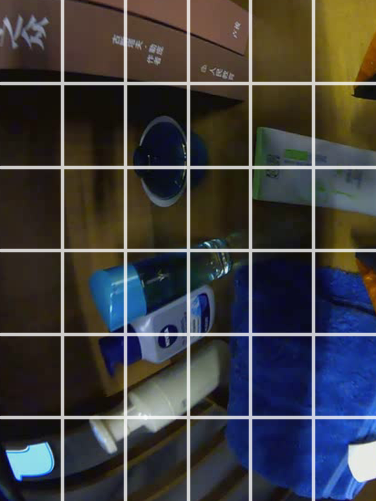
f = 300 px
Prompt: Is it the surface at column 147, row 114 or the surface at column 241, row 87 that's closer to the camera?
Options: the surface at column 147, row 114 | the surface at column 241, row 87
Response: the surface at column 241, row 87

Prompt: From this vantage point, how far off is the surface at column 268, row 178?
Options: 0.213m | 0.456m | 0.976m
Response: 0.213m

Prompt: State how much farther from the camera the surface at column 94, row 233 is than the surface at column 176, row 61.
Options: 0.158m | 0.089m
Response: 0.158m

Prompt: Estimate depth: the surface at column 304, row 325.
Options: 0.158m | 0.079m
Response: 0.158m

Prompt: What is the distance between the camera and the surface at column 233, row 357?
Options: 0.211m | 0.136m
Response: 0.211m

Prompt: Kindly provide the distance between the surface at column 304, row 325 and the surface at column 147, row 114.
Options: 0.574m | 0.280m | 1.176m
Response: 0.280m

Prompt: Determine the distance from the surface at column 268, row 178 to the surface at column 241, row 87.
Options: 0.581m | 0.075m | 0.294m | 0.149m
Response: 0.075m

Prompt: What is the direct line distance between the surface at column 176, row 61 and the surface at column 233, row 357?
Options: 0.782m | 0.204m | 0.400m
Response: 0.204m

